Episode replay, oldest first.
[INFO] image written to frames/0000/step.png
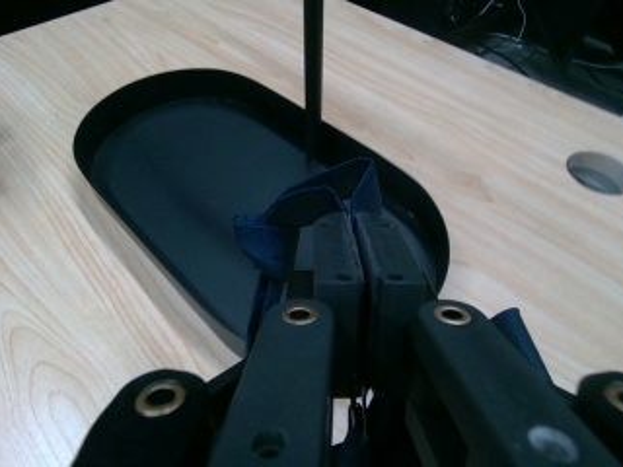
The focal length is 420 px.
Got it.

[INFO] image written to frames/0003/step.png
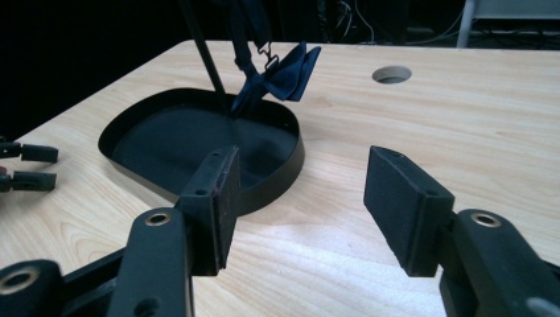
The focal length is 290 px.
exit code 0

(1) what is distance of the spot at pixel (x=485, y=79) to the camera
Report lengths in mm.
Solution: About 329 mm.
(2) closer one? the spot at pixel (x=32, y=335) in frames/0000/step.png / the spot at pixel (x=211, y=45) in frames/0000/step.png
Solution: The spot at pixel (x=32, y=335) in frames/0000/step.png.
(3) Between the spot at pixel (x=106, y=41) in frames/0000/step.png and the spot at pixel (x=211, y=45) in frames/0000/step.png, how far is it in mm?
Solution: About 115 mm.
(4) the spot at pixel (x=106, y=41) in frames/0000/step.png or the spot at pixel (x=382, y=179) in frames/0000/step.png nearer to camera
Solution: The spot at pixel (x=382, y=179) in frames/0000/step.png.
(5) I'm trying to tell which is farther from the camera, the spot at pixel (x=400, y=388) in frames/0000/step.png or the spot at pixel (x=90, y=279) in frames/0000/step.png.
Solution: The spot at pixel (x=90, y=279) in frames/0000/step.png.
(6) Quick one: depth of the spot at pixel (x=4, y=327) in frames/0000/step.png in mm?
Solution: About 243 mm.
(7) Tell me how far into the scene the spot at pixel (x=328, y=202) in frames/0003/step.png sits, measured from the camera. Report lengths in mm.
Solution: About 252 mm.
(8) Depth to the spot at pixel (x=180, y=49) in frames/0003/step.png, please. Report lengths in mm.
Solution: About 672 mm.
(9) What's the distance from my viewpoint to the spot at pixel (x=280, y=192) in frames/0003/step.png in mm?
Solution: About 268 mm.
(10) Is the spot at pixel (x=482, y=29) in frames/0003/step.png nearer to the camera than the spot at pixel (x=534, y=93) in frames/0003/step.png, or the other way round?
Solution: The spot at pixel (x=534, y=93) in frames/0003/step.png.
